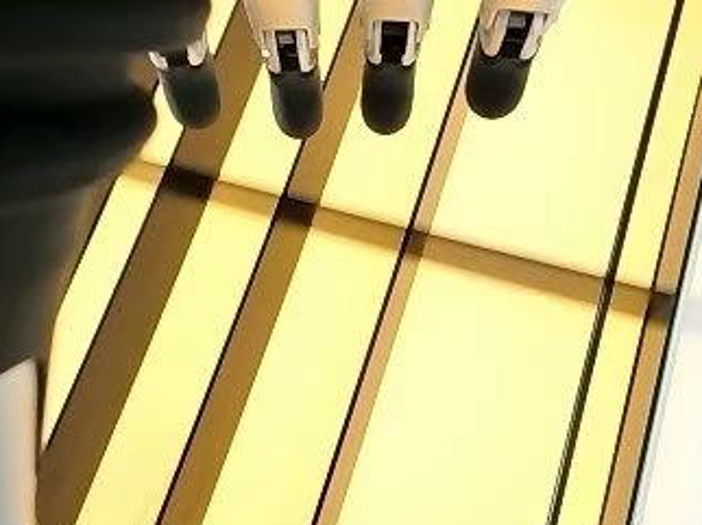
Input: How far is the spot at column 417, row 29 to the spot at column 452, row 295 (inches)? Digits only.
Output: 27.0
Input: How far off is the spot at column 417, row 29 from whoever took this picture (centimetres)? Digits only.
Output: 15.9
